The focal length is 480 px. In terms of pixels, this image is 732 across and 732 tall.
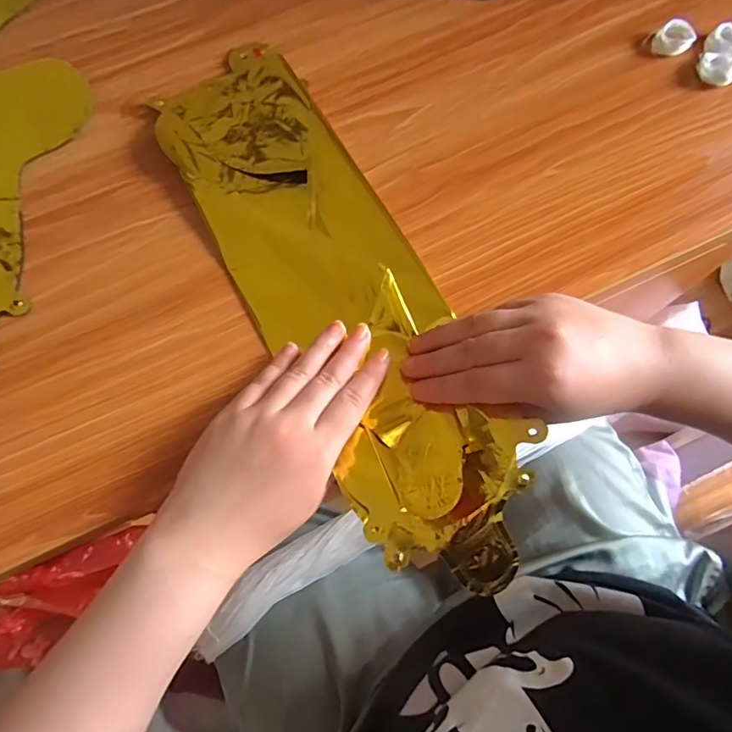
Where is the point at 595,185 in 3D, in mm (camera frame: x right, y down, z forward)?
(168, -133, 356)

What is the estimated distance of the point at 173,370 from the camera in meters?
0.33

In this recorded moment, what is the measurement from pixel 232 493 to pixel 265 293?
5.53 inches

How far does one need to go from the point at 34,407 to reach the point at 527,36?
1.565 ft

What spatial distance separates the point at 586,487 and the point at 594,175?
29.5 centimetres

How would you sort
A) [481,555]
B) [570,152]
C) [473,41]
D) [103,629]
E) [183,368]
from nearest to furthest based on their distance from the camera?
[103,629]
[481,555]
[183,368]
[570,152]
[473,41]

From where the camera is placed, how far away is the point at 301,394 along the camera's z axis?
0.972 ft

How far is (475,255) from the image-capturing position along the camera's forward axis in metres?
0.35

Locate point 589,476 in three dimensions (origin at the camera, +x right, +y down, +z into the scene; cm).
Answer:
(22.5, 11.2, 48.8)

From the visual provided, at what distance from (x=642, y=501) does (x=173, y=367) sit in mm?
466

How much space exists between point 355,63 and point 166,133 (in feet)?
0.54

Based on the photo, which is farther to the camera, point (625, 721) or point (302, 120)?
point (302, 120)

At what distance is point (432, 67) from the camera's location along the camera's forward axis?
1.313 ft

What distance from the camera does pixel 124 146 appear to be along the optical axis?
0.39 meters

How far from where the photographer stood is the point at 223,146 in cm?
37.8

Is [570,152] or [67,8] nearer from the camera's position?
[570,152]

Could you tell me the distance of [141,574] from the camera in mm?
255

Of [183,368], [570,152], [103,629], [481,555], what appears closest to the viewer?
[103,629]

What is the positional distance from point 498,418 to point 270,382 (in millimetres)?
142

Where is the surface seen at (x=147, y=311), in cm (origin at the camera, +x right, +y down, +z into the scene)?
(-15.6, -3.9, 34.6)

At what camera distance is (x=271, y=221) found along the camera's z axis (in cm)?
35.3

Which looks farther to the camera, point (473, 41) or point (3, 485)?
point (473, 41)

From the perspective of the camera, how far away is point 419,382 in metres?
0.31
